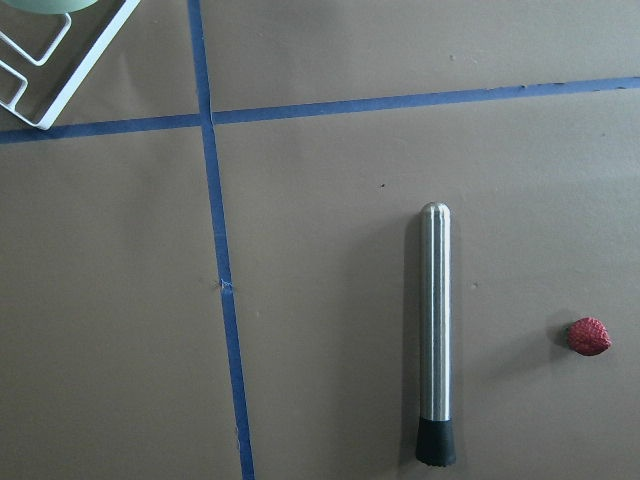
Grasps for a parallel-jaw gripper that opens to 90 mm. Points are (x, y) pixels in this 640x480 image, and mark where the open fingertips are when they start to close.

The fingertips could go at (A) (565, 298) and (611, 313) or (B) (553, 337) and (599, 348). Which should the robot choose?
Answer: B

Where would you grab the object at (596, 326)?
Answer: [[571, 361], [591, 307]]

